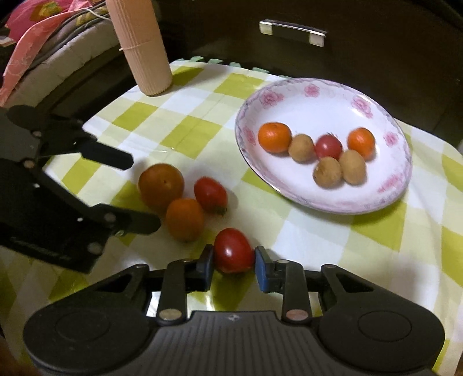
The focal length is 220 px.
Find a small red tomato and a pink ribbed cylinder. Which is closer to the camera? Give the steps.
Small red tomato: at (233, 253), depth: about 13.1 cm
Pink ribbed cylinder: at (140, 59), depth: about 23.1 cm
Comparison: 13.1 < 23.1
Closer: small red tomato
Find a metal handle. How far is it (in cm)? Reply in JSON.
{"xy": [288, 30], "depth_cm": 20.6}
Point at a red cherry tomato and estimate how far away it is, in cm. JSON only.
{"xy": [328, 145], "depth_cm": 18.0}
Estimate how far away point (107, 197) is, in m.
0.211
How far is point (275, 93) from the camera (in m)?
0.227
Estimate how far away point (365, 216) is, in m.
0.172
